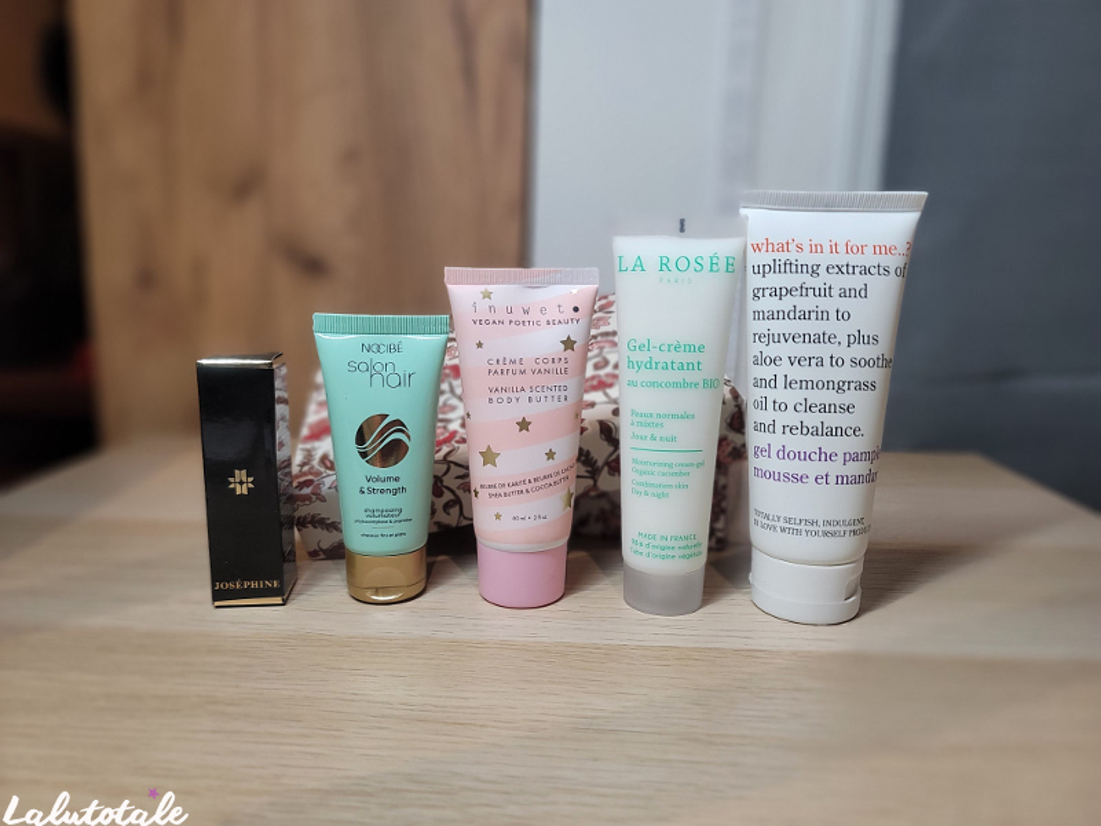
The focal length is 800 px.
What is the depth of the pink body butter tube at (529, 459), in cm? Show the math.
Endpoints: (521, 268), (521, 608)
Physical size ≈ 13.1 cm
Apparent size = 608 − 268 = 340 px
Distance from the camera = focal length × physical size / apparent size = 800 × 13.1 / 340 = 30.8 cm
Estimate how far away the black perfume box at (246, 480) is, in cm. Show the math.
Endpoints: (240, 356), (257, 606)
Physical size ≈ 9.5 cm
Apparent size = √((257 − 240)² + (606 − 356)²) = 251 px
Distance from the camera = focal length × physical size / apparent size = 800 × 9.5 / 251 = 30.3 cm
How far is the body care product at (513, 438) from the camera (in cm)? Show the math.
Endpoints: (521, 269), (515, 609)
Physical size ≈ 13.1 cm
Apparent size = √((521 − 515)² + (609 − 269)²) = 340 px
Distance from the camera = focal length × physical size / apparent size = 800 × 13.1 / 340 = 30.8 cm
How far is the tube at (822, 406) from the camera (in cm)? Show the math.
Endpoints: (833, 193), (833, 624)
Physical size ≈ 16.0 cm
Apparent size = 624 − 193 = 431 px
Distance from the camera = focal length × physical size / apparent size = 800 × 16.0 / 431 = 29.7 cm
